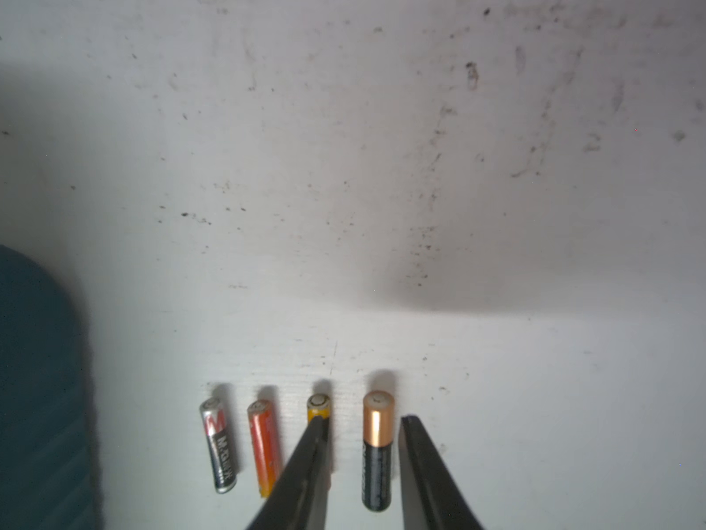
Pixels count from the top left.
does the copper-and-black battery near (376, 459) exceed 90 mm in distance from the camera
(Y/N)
Y
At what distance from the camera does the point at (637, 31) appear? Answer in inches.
4.1 in
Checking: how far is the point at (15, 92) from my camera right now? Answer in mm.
126 mm
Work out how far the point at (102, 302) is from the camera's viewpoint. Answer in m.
0.139 m
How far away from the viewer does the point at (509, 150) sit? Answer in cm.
11.5 cm
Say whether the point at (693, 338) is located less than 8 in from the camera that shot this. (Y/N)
Y
